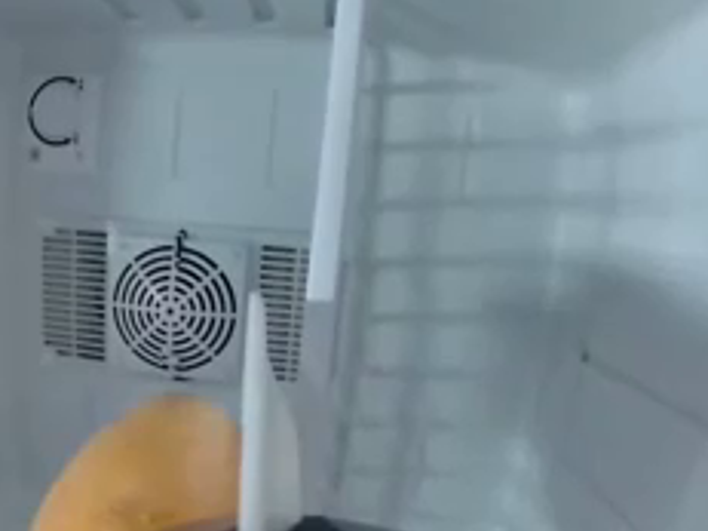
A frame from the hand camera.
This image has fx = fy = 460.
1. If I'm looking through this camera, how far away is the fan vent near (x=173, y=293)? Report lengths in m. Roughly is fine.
0.29 m.
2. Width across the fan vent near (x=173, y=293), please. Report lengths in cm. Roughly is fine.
8 cm.
